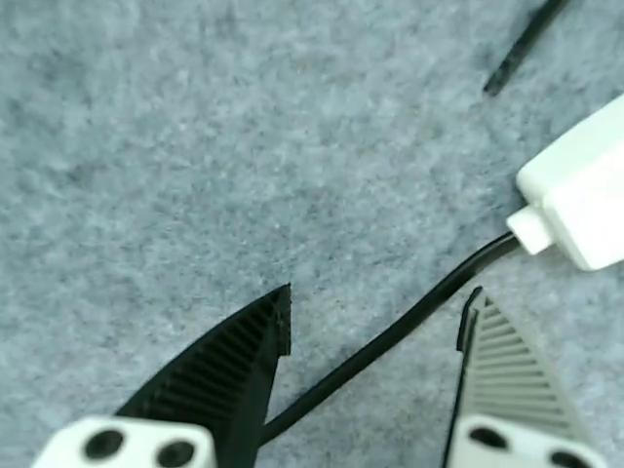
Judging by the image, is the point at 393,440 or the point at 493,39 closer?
the point at 493,39

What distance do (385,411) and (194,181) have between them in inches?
3.85

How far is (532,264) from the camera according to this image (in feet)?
0.409

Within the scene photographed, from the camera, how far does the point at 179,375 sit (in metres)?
0.092

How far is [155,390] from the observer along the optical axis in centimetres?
8.7

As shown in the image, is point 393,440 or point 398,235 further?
point 393,440

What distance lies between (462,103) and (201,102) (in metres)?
0.059

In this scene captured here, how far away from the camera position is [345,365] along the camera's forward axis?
0.435 feet

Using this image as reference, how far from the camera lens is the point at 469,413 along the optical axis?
82 millimetres

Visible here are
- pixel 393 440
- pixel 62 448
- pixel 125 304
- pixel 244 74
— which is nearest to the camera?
pixel 62 448

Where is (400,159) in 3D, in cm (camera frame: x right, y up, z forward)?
(2.3, 1.7, 10.6)

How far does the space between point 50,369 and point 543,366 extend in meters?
0.132

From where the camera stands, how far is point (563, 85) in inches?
3.98

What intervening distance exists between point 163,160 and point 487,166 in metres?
0.078

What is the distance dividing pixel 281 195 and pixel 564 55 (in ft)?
0.231

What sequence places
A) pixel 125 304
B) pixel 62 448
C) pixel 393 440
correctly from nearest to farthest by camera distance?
pixel 62 448 < pixel 125 304 < pixel 393 440

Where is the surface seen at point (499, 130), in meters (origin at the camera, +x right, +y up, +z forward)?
(0.046, 0.023, 0.105)

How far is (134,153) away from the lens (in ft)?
0.335

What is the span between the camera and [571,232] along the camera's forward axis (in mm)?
99

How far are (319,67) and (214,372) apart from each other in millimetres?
69

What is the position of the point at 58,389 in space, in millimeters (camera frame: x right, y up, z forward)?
(-75, -49, 137)

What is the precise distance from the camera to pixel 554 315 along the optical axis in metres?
0.134

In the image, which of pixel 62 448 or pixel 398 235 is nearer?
pixel 62 448
